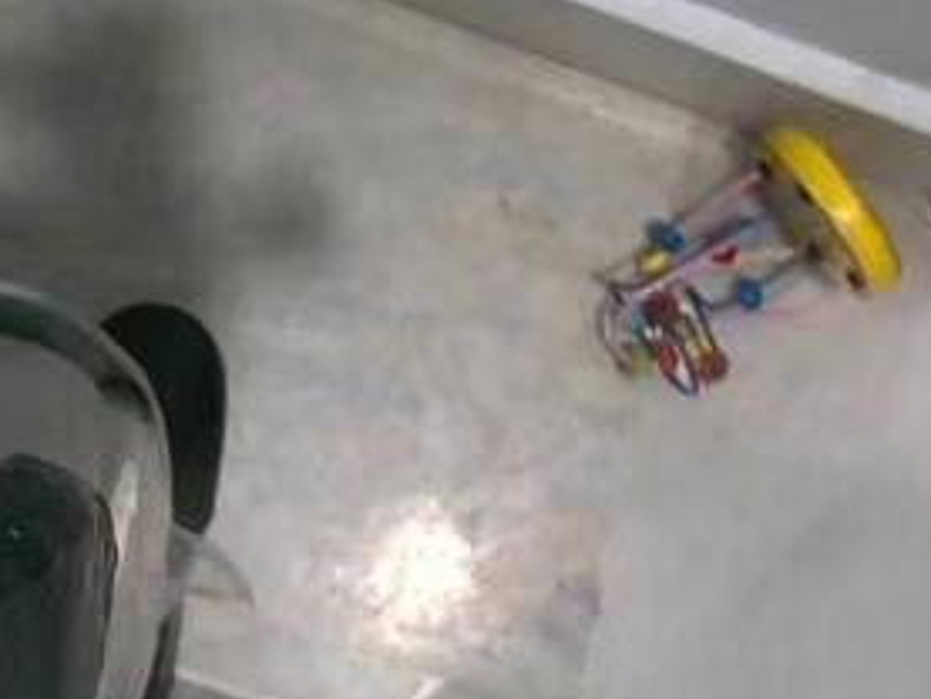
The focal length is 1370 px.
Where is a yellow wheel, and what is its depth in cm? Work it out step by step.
Position in the image: (862, 253)
Edges: (778, 129), (886, 292)
Apparent span = sqrt((886 - 778)^2 + (292 - 129)^2) = 196 px
True span: about 8.3 cm
Depth = focal length * true span / apparent span = 1370 * 8.3 / 196 = 58.0 cm
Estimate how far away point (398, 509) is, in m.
0.640
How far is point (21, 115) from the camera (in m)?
0.618
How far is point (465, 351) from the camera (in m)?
0.641
